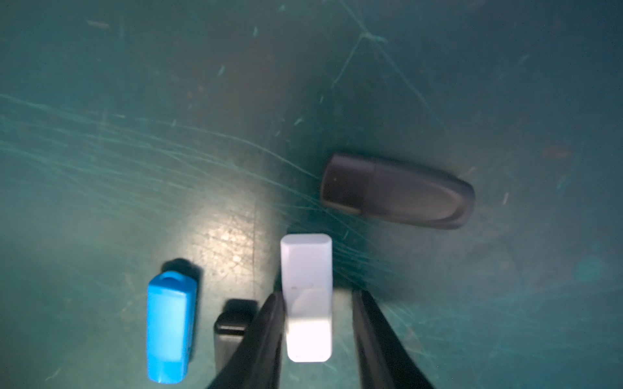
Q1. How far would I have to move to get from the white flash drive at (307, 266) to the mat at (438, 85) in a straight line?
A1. around 7.6 cm

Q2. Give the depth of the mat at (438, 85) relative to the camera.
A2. around 7.3 cm

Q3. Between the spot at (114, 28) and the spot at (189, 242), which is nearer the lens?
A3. the spot at (114, 28)

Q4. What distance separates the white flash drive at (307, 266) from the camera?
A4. around 8.4 cm

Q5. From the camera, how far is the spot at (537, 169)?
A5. around 8.1 cm

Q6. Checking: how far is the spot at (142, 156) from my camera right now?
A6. around 8.0 cm

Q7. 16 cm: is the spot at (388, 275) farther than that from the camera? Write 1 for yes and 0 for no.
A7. 0

